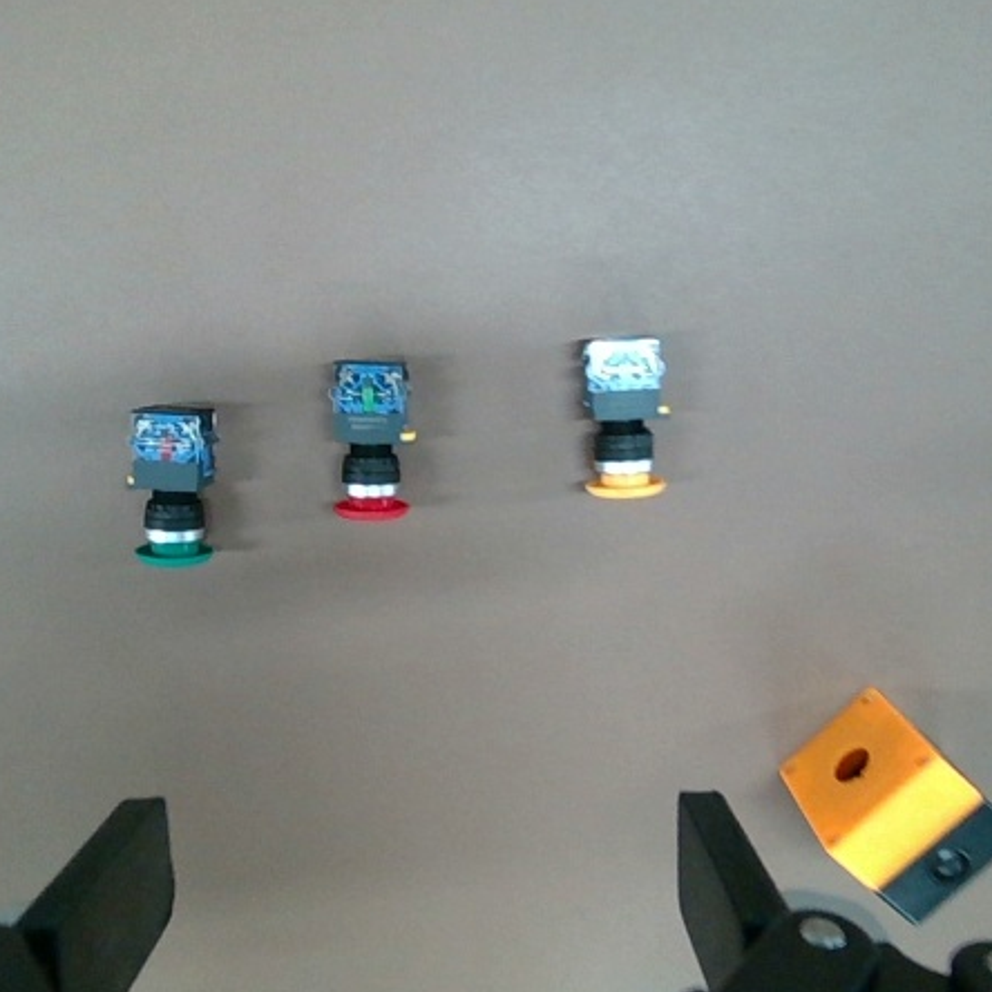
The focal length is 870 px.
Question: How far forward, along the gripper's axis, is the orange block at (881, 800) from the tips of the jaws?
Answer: 9.3 in

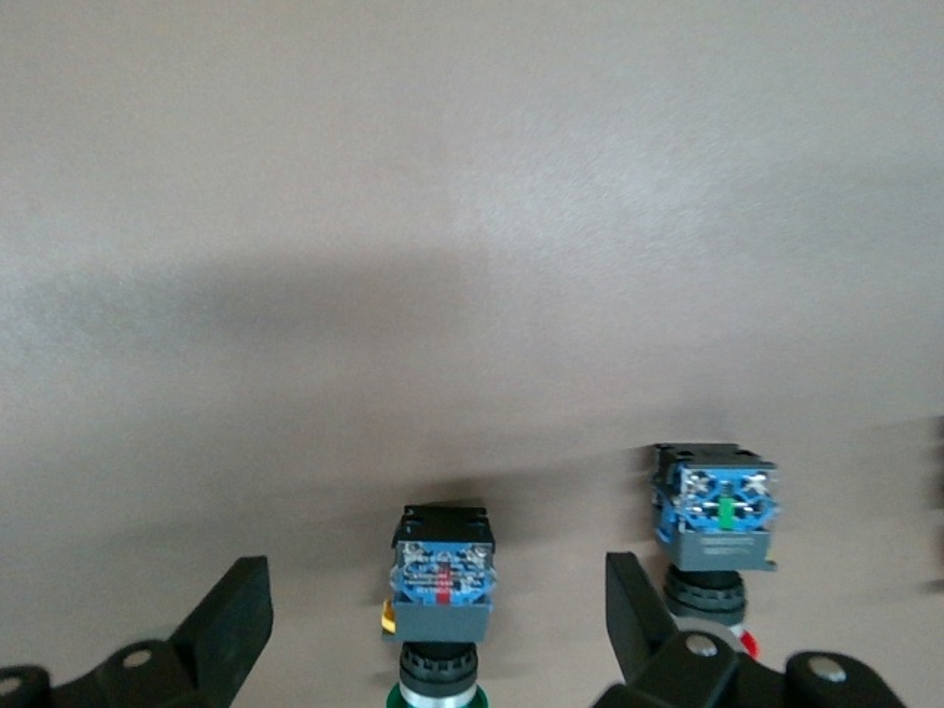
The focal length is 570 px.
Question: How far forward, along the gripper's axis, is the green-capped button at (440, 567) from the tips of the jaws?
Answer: 1.2 in

